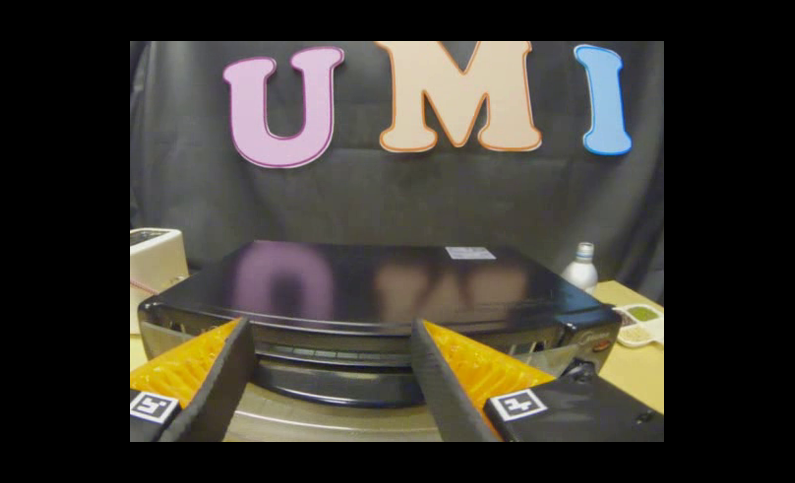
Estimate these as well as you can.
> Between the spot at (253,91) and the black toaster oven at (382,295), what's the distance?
I'd say 63.3 centimetres.
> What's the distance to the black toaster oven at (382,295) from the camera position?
That's 23.1 centimetres.
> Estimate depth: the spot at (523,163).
Roughly 63.6 centimetres from the viewpoint.
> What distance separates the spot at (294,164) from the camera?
I'd say 64.5 centimetres.
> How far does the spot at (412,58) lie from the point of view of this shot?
56.6 centimetres, roughly.
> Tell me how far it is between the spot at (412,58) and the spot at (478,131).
I get 22.1 centimetres.
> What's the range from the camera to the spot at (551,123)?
60.8 centimetres or so.
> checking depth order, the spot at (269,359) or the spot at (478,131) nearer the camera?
I'd say the spot at (269,359).
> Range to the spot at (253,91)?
Roughly 59.1 centimetres.
